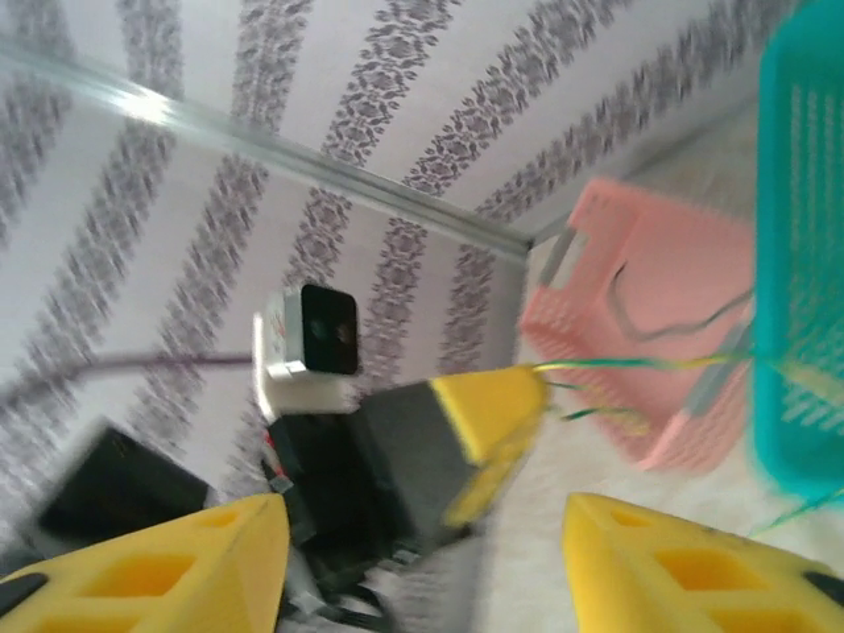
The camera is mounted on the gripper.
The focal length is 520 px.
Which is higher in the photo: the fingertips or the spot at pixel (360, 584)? the fingertips
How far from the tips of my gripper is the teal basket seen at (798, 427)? 0.319 m
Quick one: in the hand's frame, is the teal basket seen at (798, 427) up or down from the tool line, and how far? down 0.122 m
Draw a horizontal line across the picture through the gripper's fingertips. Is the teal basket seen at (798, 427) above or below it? above
